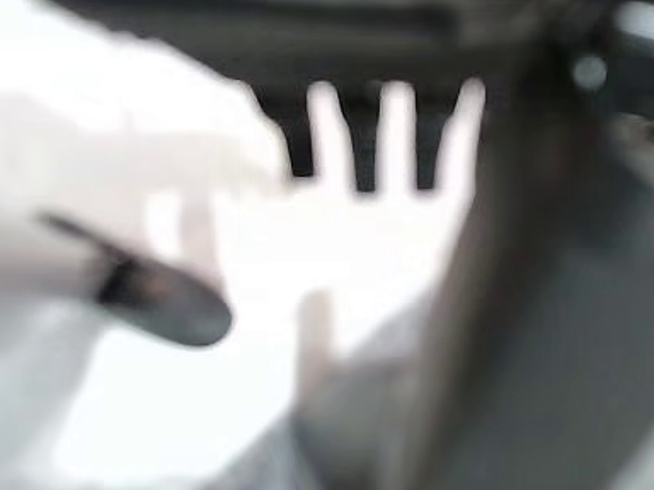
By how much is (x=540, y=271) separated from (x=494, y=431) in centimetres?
2.7

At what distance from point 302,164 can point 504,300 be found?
0.414 ft

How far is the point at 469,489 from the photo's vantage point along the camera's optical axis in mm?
76

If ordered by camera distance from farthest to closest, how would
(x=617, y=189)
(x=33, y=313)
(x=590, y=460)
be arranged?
(x=33, y=313)
(x=590, y=460)
(x=617, y=189)

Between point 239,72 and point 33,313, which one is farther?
point 33,313

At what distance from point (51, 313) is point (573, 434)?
33.2cm

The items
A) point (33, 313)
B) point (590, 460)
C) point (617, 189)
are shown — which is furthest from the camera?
point (33, 313)

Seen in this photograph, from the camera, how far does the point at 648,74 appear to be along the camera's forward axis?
1.85 inches

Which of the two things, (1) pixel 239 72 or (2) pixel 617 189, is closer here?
(2) pixel 617 189

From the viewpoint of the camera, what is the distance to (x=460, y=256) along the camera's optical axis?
0.067m

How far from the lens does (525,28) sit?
49 mm

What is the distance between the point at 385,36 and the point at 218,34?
0.060 ft

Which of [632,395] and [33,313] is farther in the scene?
[33,313]

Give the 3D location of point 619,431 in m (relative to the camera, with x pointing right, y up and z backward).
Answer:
(0.036, -0.023, -0.059)

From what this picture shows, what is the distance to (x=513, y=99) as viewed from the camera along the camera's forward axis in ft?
0.186

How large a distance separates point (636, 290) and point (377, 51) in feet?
0.121

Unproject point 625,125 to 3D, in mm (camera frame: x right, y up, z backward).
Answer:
(27, 11, -43)

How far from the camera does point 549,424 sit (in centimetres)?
6.1

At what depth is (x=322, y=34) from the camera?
0.177 ft

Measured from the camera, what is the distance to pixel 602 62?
1.85 inches

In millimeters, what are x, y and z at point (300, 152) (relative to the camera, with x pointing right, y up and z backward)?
(-8, 29, -166)

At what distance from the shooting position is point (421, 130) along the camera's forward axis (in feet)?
0.462

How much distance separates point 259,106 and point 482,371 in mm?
96
